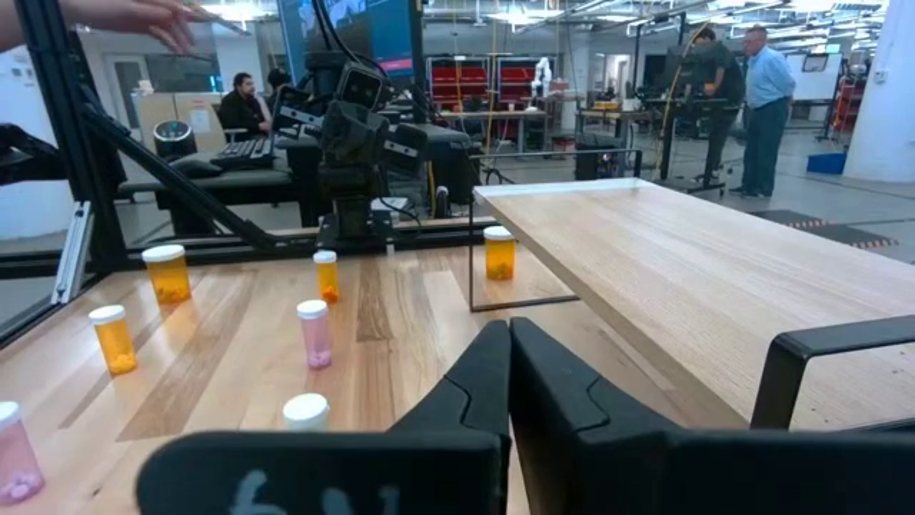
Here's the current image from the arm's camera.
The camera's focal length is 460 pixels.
Q: If y increases upward from the bottom of the image, is the y of the pink bottle at (312, 308) minus the y of the white cap at (306, 409) positive or negative?
(A) positive (B) negative
A: A
Q: Scanning this photo from top to bottom, which do you reach first, the white cap at (306, 409) or the pink bottle at (312, 308)?
(A) the white cap (B) the pink bottle
A: B
Q: Imagine wiping the image blank with a sideways stroke beginning at the right border. Does the pink bottle at (312, 308) vanish ahead of the centre point?
(A) no (B) yes
A: A
Q: If the gripper shifted slightly right, as seen from its camera, would its distance to the white cap at (306, 409) become larger or smaller?
(A) larger (B) smaller
A: A
